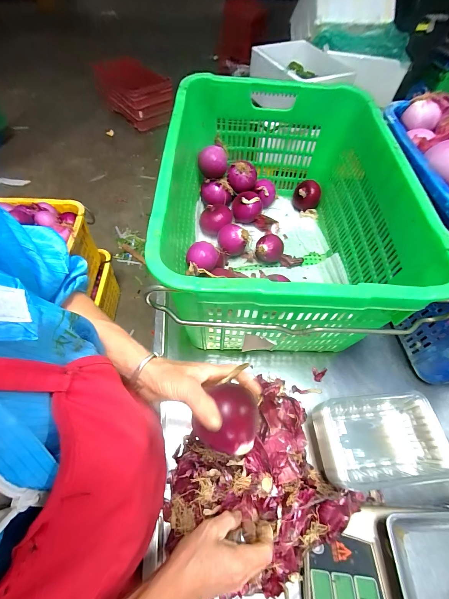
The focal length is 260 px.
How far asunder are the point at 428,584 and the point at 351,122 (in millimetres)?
835

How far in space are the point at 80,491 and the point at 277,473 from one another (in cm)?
29.1

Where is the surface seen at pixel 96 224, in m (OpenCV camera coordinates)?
(-0.814, -0.467, 1.703)

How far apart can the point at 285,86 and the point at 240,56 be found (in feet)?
6.49

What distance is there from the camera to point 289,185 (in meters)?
0.80

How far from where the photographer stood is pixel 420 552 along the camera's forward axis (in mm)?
310

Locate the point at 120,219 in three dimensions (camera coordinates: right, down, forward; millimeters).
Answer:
(-681, -521, 1757)

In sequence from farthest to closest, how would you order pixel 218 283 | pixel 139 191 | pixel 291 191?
pixel 139 191, pixel 291 191, pixel 218 283

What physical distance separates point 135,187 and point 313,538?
2118mm

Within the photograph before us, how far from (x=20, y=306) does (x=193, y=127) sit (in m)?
0.66

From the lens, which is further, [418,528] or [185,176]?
[185,176]

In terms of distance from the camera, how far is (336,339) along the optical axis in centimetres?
48.7

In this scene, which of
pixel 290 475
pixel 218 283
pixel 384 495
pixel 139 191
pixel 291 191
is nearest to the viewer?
pixel 218 283

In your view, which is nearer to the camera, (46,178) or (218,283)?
(218,283)

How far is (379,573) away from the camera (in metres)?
0.32

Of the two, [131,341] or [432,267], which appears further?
[432,267]

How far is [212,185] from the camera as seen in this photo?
0.72 metres

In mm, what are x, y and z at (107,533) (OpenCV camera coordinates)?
(-96, 192, 204)

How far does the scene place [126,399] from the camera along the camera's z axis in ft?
0.85

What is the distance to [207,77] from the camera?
1.894 ft

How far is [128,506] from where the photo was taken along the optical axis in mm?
231

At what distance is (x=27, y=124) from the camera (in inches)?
82.68

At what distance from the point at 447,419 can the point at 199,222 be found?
73.2 cm
